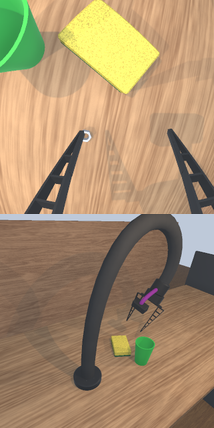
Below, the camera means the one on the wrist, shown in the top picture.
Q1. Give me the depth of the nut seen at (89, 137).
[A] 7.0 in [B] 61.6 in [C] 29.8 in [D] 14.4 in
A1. A

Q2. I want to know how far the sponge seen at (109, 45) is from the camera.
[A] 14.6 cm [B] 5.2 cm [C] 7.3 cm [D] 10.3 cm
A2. A

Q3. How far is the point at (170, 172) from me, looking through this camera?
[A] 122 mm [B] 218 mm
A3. B

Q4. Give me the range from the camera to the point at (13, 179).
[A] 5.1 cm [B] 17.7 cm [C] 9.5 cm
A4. B

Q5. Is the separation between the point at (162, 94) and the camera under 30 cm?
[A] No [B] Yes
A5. B

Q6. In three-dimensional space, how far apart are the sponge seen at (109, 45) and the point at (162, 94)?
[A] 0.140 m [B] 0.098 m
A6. B

